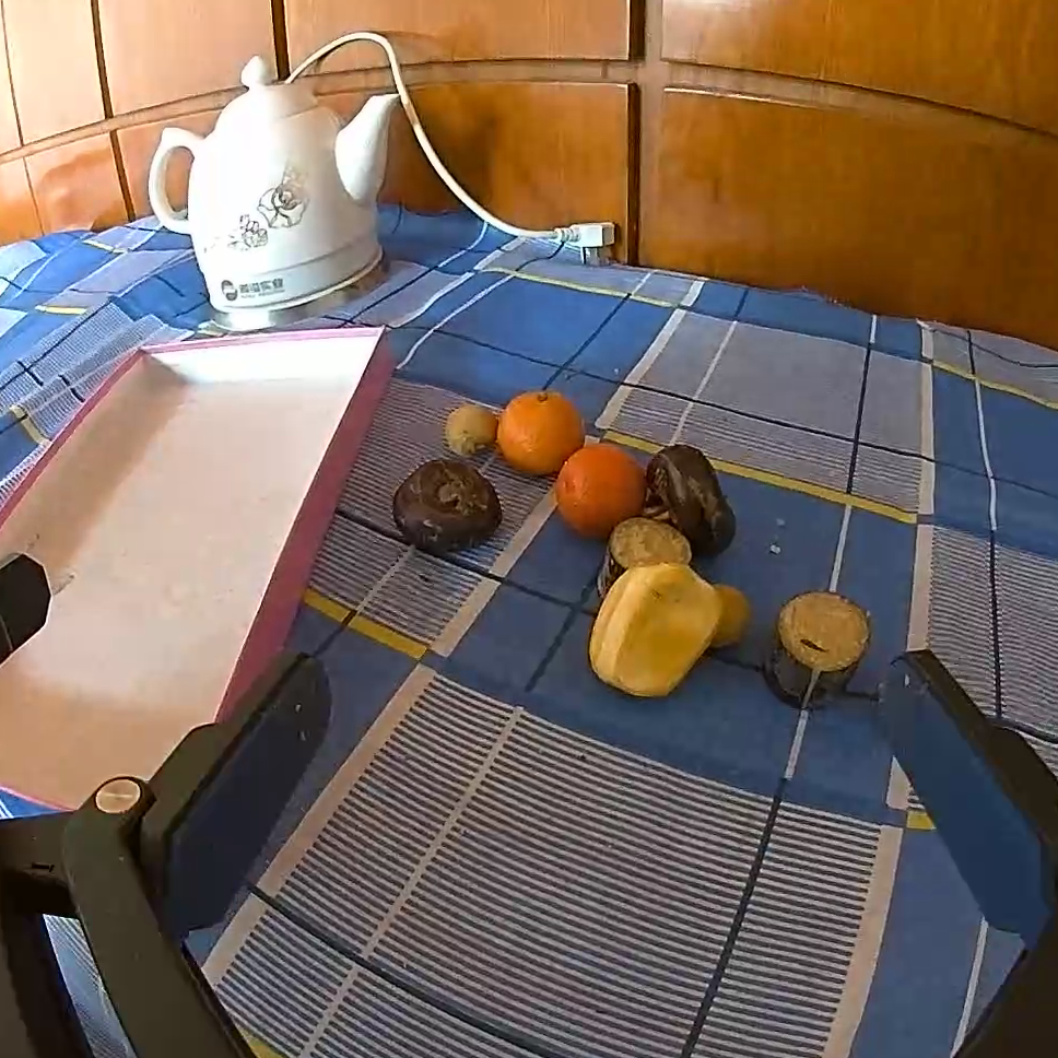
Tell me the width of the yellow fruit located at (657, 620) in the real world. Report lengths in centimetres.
3.8 centimetres
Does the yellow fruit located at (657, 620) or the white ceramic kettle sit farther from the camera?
the white ceramic kettle
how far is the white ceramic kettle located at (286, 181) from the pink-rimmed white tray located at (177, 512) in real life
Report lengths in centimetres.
24.4 centimetres
